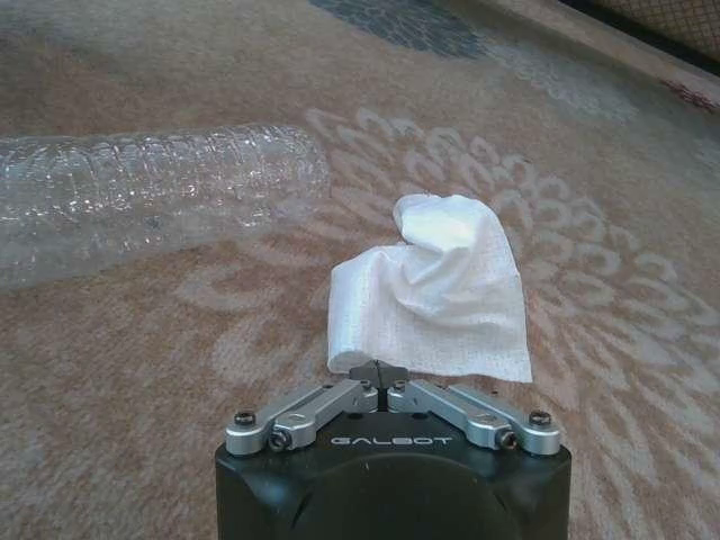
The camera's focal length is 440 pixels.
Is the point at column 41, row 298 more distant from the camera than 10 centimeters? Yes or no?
Yes
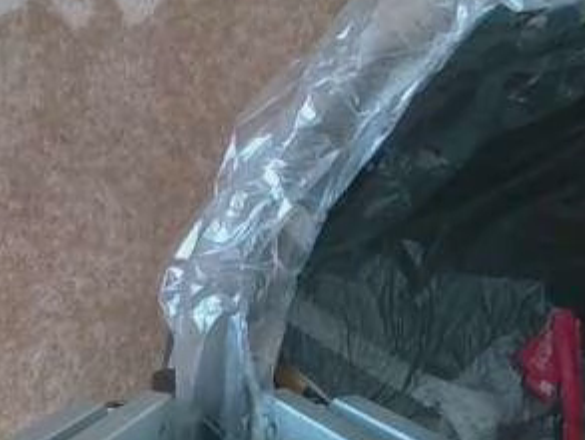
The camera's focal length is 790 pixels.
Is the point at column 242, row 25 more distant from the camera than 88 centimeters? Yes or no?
No
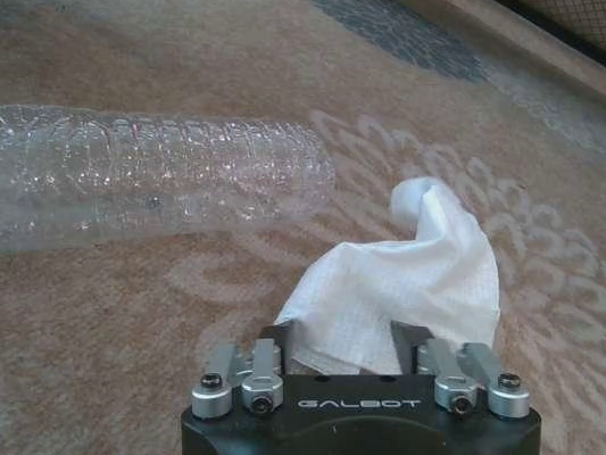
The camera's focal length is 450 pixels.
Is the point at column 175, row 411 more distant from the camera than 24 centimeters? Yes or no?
No
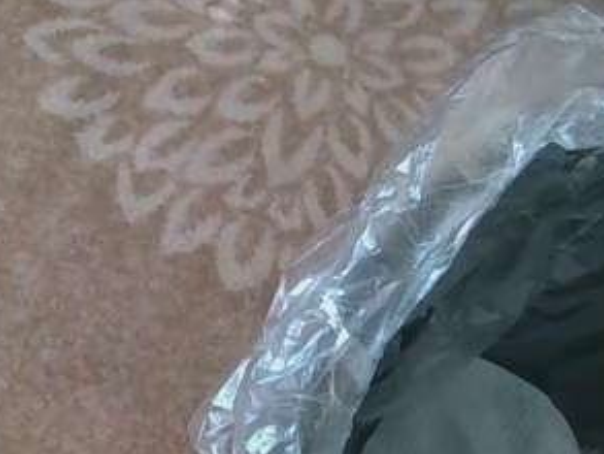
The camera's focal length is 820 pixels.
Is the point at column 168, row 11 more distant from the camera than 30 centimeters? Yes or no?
Yes
